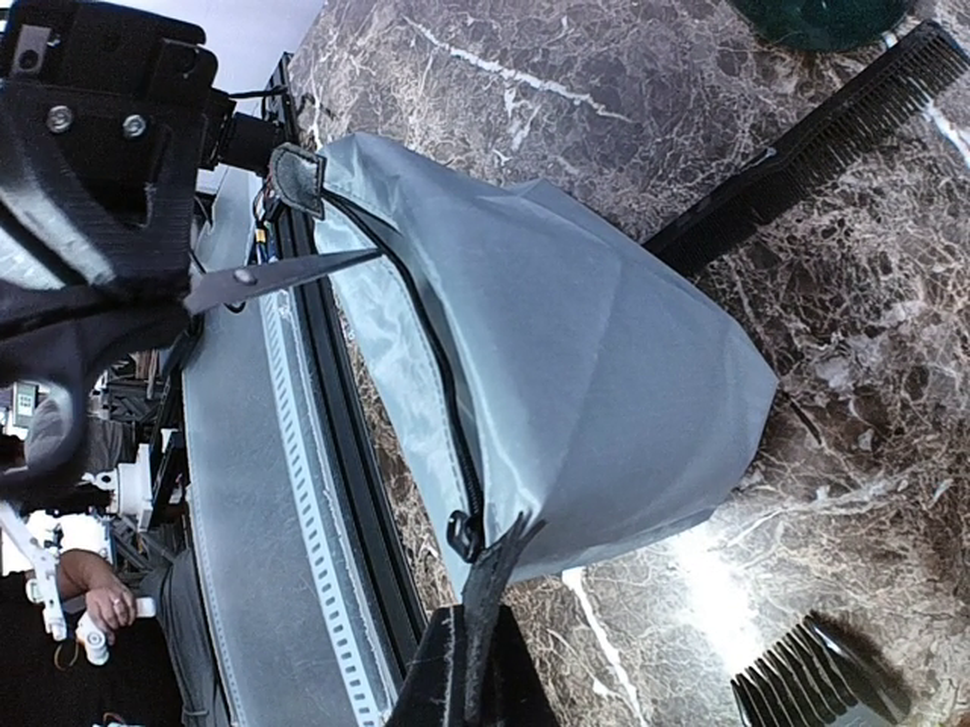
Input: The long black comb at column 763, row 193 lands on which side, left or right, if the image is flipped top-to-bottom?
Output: right
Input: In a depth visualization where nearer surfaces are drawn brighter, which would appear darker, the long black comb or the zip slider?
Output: the long black comb
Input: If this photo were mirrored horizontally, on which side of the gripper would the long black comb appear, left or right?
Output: left
